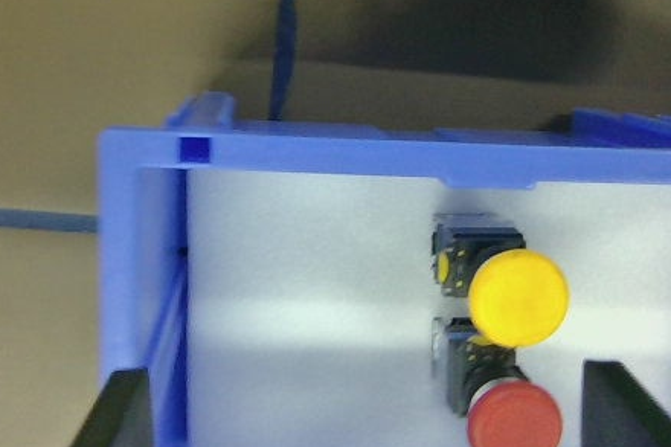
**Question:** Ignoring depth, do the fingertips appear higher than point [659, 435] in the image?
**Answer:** yes

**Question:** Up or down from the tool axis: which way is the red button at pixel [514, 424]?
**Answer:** down

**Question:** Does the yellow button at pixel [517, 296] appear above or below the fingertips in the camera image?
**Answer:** above

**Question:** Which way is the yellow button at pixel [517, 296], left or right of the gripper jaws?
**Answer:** right

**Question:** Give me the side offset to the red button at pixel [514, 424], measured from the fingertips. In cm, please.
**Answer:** 6.7 cm to the right

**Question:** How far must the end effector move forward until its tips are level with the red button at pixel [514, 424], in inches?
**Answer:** 4.3 in

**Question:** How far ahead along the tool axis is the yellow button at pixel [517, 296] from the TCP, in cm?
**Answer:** 10.7 cm

